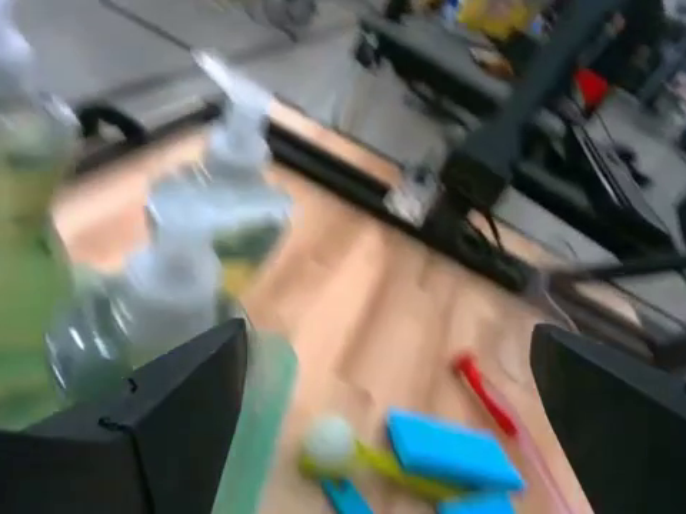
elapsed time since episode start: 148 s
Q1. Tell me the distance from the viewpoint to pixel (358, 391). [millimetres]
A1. 419 mm

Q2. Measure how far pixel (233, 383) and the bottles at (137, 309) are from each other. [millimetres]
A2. 132 mm

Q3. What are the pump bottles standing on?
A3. They appear to be on the wooden table.

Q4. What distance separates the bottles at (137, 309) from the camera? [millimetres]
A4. 208 mm

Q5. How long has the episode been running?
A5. It has been running for 148 s.

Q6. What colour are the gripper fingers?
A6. The gripper fingers are black.

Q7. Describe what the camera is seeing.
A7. A blurry, tilted view of a wooden tabletop with clear pump bottles on the left, a few colourful items near the gripper jaws, and dark equipment in the background.

